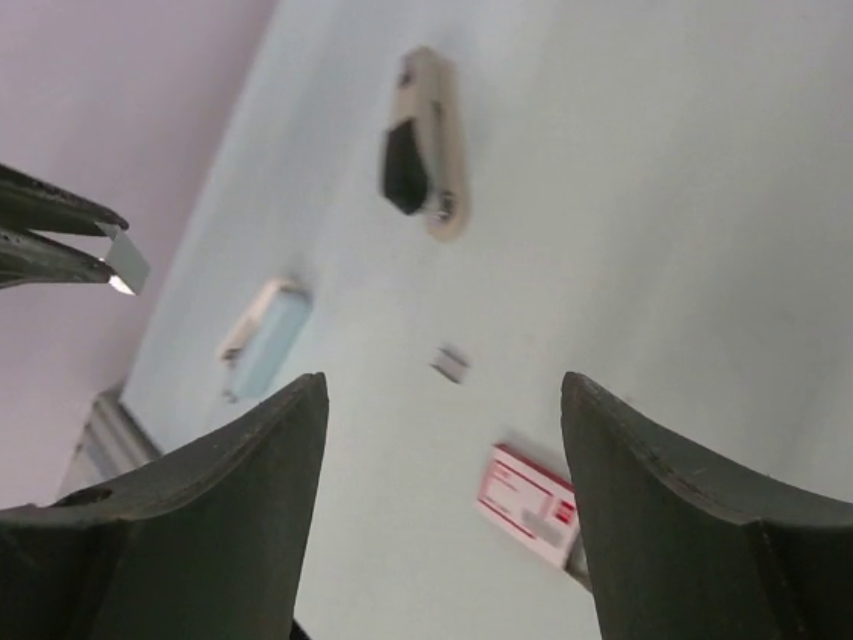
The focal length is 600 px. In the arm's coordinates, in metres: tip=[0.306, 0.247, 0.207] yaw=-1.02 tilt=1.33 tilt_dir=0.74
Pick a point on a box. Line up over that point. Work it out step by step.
Box: pixel (523, 497)
Spot straight below the gripper: (695, 464)
Gap right in the picture ≈ -0.091 m
Gap up in the picture ≈ -0.011 m
Picture right, in the arm's axes = (cos(yaw), sin(yaw)) = (cos(-1.02), sin(-1.02)) = (0.523, -0.852)
Picture up, in the arm's axes = (-sin(yaw), cos(yaw)) = (0.852, 0.523)
Move = gap right × picture right + gap up × picture up = -0.091 × (0.523, -0.852) + (-0.011) × (0.852, 0.523) = (-0.057, 0.072) m
New position = tip + move = (0.306, 0.247) + (-0.057, 0.072) = (0.249, 0.319) m
Length of the move = √((-0.057)² + 0.072²) = 0.092 m
Lined up already (within 0.02 m)? 0.092 ≥ 0.02, so no
